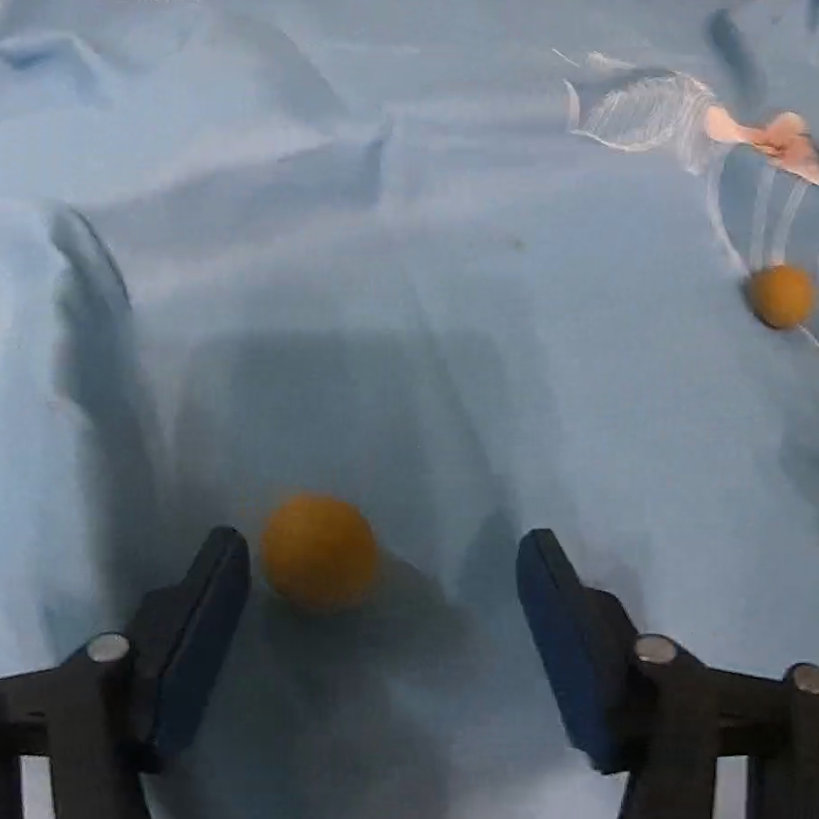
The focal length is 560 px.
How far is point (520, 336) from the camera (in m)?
0.168
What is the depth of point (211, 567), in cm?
9.6
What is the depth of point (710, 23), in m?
0.350
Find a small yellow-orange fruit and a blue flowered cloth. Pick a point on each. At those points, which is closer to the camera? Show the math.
Small yellow-orange fruit: at (317, 545), depth ≈ 10.6 cm
Blue flowered cloth: at (231, 189), depth ≈ 16.0 cm
Compare the depths: 10.6 < 16.0
Answer: small yellow-orange fruit
